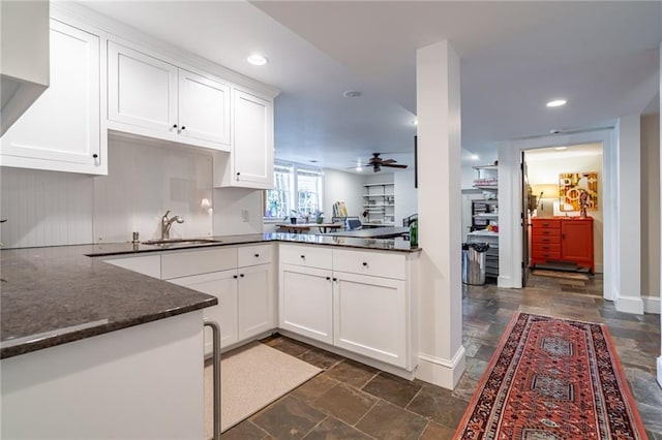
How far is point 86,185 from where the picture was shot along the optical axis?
7.40 ft

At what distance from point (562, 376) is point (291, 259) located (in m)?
2.11

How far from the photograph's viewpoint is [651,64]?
2391mm

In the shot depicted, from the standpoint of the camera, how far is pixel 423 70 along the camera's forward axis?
2.10 metres

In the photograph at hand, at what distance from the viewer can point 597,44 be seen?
6.84 feet

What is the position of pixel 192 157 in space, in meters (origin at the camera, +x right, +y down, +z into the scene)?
(-1.26, -0.57, 2.89)

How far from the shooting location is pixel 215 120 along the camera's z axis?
8.77 ft

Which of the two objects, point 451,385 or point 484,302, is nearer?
point 451,385

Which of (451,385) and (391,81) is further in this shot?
(391,81)

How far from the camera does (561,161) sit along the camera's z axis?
641 cm

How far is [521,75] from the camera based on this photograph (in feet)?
8.38

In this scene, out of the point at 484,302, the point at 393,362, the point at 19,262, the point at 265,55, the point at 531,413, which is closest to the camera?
the point at 19,262

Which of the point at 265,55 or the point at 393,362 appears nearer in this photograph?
the point at 393,362

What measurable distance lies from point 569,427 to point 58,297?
89.8 inches

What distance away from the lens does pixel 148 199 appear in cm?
261

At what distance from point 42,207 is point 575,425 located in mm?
3392

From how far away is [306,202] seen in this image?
8.43 m

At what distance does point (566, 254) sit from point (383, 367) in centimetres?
553

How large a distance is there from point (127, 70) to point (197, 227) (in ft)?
4.38

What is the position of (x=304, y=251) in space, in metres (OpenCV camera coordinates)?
(-0.22, 0.26, 2.58)

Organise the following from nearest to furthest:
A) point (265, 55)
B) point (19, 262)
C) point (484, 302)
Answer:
point (19, 262)
point (265, 55)
point (484, 302)

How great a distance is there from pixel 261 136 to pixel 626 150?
164 inches

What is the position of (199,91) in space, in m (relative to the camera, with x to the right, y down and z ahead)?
(-1.07, -1.04, 2.56)
